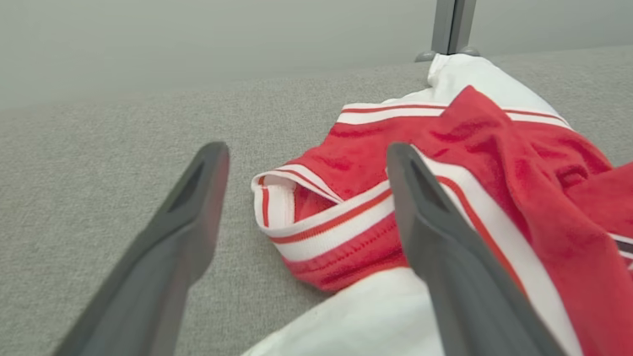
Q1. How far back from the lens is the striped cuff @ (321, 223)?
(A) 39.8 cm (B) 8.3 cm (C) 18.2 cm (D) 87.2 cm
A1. C

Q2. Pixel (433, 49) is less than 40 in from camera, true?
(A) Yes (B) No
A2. A

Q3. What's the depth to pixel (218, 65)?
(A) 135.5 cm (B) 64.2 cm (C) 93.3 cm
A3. B

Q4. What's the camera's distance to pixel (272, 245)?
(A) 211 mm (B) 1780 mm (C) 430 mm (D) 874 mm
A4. A

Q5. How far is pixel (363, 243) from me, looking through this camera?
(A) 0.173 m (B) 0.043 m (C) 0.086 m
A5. A

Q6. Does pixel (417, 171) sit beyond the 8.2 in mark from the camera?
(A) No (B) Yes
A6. A

